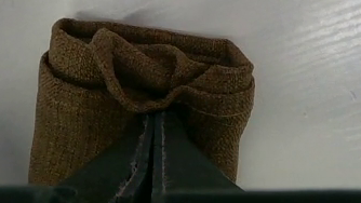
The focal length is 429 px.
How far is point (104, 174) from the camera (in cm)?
8.6
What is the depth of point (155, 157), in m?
0.097
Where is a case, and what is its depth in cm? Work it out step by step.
Pixel: (149, 72)
Edge pixels: (36, 99), (247, 120)
Apparent span = √((247 - 36)² + (120 - 99)²) = 212 px
Physical span ≈ 7.0 cm
Depth = focal length · physical span / apparent span = 429 · 7.0 / 212 = 14.2 cm
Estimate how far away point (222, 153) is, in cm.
14.0
